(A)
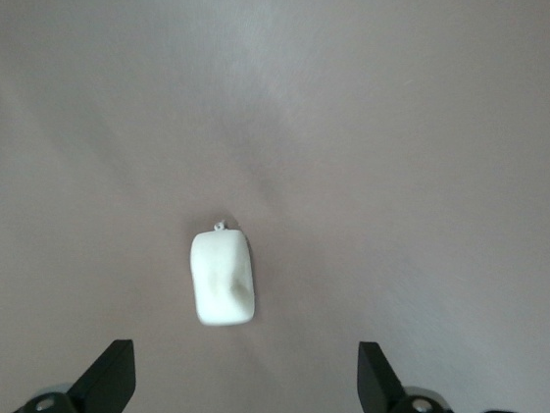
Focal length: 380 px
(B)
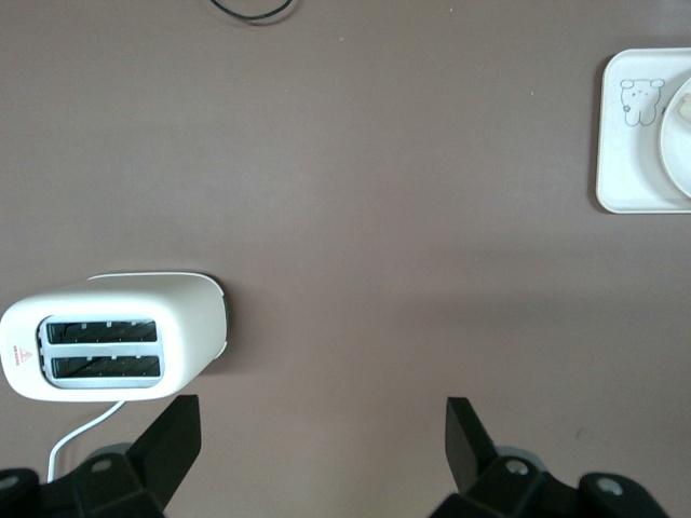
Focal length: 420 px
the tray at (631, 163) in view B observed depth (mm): 588
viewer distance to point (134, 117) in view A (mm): 269
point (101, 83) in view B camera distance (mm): 596
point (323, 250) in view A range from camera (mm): 271
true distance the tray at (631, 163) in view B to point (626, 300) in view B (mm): 199
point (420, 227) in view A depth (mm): 264
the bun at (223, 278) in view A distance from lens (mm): 243
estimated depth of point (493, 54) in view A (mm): 249
